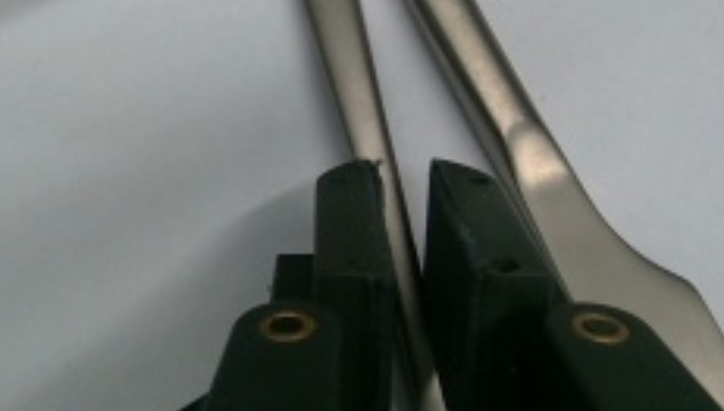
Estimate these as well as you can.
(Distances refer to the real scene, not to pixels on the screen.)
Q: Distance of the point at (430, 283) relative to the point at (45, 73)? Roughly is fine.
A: around 8 cm
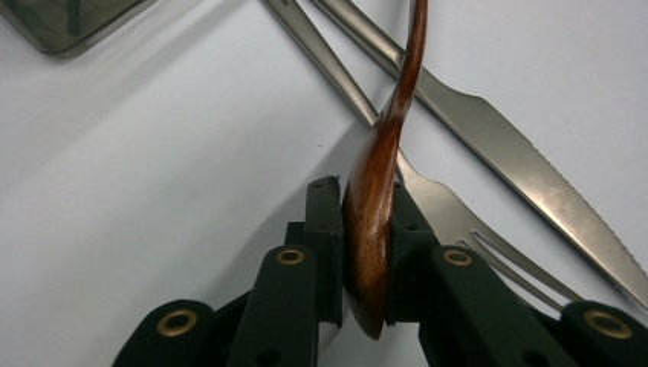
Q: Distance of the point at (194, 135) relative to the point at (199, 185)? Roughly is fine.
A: around 2 cm
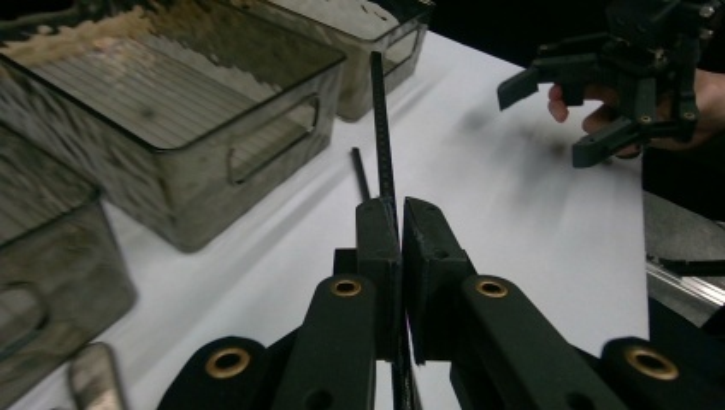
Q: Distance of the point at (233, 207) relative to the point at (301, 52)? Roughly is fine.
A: around 13 cm
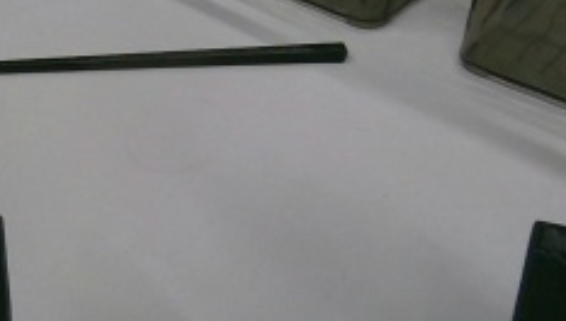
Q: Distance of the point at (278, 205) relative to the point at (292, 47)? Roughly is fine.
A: around 8 cm
